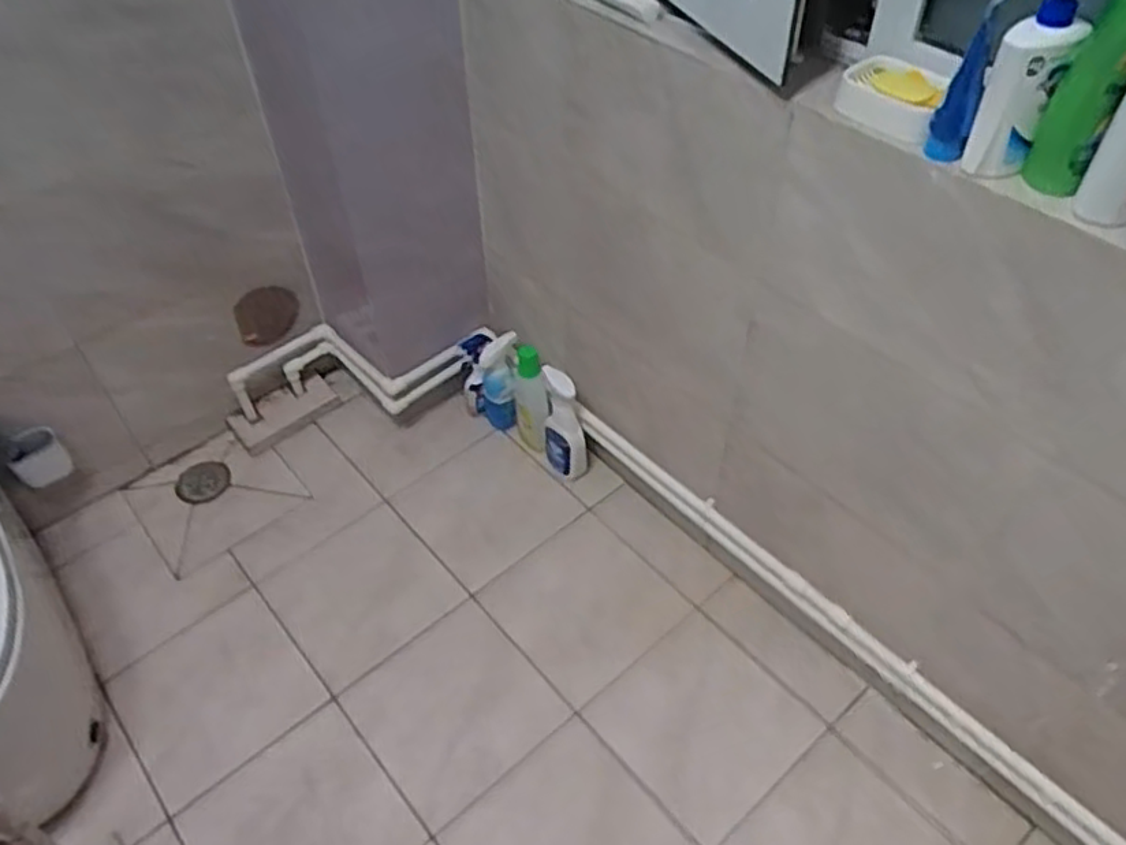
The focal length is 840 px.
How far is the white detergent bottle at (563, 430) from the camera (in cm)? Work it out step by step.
Opposite edges: (559, 369), (569, 481)
True span ≈ 22.6 cm
Span in pixels = √((569 - 559)² + (481 - 369)²) = 112 px
Distance from the camera = focal length · true span / span in pixels = 840 · 22.6 / 112 = 169.5 cm
